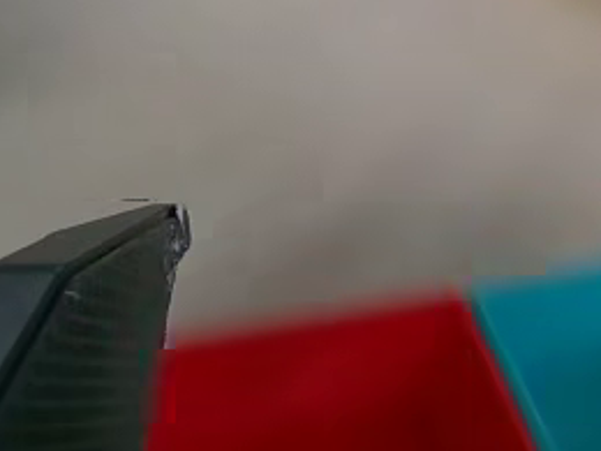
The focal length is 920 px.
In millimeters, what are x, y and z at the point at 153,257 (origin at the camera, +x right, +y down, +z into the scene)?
(-15, 3, 99)

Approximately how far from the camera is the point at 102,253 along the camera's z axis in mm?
89

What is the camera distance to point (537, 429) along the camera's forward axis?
0.160 metres

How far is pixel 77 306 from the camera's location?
0.260ft

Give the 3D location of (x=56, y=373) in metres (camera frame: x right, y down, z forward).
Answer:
(-0.018, 0.011, 0.075)

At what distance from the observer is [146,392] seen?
9.4cm

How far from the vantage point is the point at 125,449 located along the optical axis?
0.287 feet

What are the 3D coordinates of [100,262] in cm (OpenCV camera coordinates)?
(-1.7, 0.3, 8.6)

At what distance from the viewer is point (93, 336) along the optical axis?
3.21 inches

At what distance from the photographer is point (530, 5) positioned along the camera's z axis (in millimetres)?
325

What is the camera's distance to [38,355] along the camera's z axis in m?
0.072

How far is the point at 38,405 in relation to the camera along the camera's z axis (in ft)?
0.235
